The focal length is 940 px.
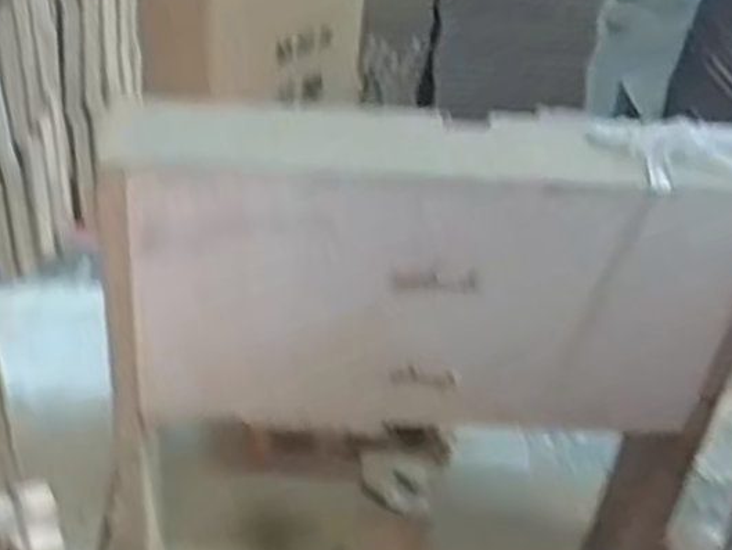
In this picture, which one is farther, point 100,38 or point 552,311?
point 100,38

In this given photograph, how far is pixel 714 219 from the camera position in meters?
0.523

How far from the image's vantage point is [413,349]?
57.0cm

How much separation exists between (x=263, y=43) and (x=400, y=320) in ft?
3.187

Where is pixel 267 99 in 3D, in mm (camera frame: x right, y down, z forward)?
(-156, -275, 1488)

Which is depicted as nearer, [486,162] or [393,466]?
[486,162]

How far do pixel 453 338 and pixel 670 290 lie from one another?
0.412 ft

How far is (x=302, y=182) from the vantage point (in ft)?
1.665

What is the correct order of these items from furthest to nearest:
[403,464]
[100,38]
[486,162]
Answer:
[100,38], [403,464], [486,162]

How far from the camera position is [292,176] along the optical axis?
0.505 m

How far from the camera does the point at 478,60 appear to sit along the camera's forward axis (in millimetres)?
2396

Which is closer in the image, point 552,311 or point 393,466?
point 552,311

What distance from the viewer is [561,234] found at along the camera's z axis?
1.754ft

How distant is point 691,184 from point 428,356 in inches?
6.87

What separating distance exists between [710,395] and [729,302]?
0.226ft

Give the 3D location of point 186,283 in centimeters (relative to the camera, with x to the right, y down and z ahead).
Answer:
(-10.3, 0.5, 53.0)

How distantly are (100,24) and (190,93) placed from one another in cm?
32.9

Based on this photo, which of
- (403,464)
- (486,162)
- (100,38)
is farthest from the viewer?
(100,38)

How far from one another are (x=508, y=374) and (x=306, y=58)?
40.88 inches

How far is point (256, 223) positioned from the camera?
517mm

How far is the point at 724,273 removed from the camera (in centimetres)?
54.3

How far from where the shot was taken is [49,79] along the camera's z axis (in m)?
0.981

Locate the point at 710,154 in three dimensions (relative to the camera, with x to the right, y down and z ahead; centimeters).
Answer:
(18.8, -6.5, 53.7)
